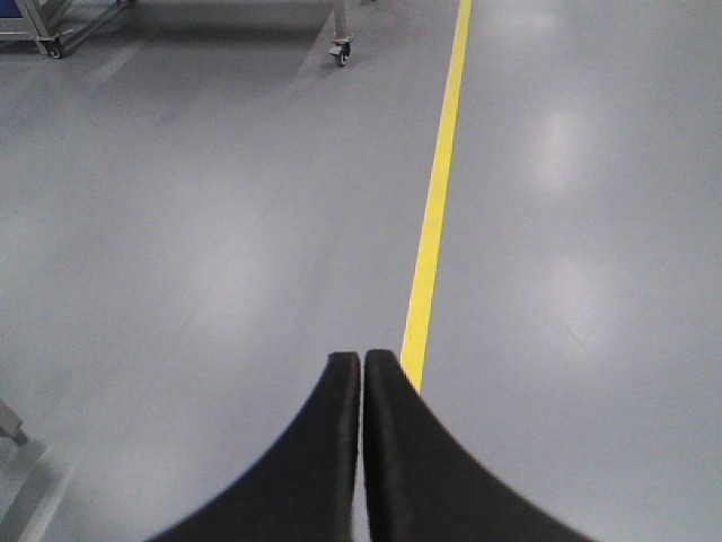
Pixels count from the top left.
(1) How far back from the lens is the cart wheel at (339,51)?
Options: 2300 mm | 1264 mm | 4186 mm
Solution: 2300 mm
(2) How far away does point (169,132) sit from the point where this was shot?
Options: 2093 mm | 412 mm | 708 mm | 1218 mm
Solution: 2093 mm
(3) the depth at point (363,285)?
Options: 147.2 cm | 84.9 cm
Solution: 147.2 cm
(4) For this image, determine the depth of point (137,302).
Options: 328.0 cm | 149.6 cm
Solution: 149.6 cm
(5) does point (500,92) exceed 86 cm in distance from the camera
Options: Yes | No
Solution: Yes
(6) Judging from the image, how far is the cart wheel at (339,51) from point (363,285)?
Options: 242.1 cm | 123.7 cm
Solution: 123.7 cm
